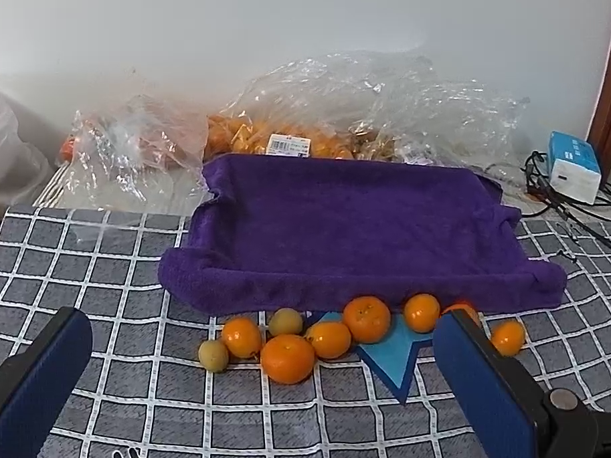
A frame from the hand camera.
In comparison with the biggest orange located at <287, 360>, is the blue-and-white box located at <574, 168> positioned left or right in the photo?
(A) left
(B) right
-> (B)
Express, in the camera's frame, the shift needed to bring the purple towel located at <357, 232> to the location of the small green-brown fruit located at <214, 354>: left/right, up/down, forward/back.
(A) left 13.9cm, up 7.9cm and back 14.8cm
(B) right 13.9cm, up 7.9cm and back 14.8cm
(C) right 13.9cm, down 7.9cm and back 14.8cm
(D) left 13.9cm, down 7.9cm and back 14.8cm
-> (D)
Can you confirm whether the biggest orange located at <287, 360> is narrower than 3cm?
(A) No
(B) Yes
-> (A)
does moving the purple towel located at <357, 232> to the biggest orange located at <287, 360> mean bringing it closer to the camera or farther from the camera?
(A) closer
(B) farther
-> (A)
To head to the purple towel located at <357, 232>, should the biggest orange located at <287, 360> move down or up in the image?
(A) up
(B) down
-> (A)
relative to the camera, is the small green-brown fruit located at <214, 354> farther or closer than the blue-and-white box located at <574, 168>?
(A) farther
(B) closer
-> (B)
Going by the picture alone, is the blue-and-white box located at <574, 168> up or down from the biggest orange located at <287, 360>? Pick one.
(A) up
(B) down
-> (A)
